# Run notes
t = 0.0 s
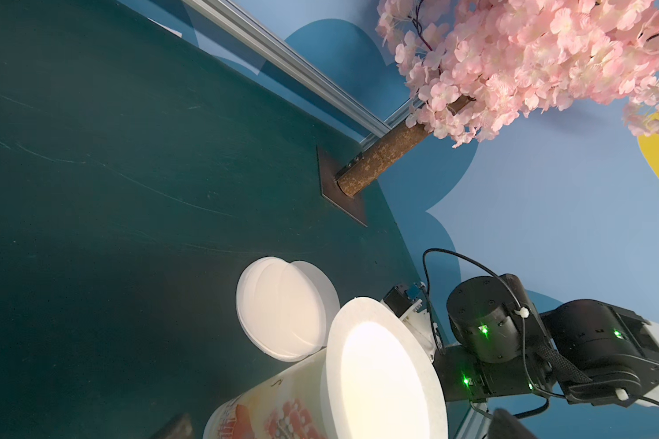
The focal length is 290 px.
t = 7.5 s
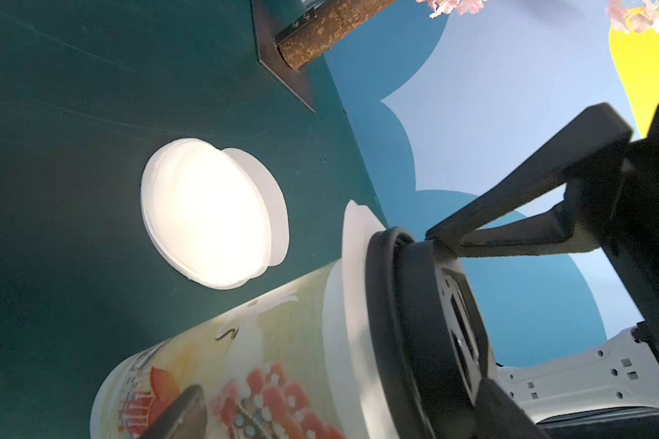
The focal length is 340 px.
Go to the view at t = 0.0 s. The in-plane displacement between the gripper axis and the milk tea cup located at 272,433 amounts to 4.2 cm left and 9.2 cm down.
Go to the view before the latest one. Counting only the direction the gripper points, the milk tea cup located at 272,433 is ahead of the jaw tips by 5.1 cm.
